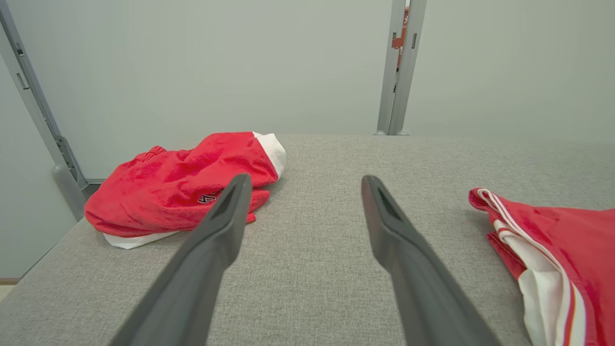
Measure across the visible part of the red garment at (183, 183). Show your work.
Real span ≈ 20.8 cm
Endpoints: (91, 196), (282, 171)
Span in the image = sqrt((282 - 91)^2 + (196 - 171)^2) = 193 px
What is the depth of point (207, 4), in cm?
65.9
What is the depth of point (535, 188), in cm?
32.0
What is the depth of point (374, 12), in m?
0.658
